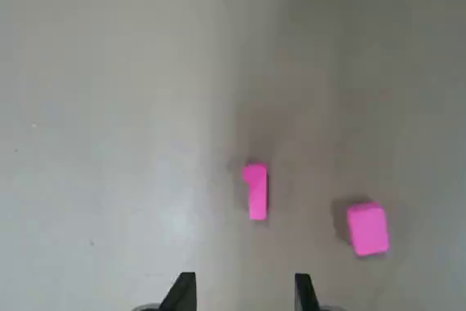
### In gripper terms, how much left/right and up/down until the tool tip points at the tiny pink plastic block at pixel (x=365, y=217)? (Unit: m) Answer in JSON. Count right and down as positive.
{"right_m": 0.076, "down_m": -0.021}

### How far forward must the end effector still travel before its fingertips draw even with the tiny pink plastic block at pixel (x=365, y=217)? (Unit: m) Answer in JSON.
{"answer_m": 0.062}

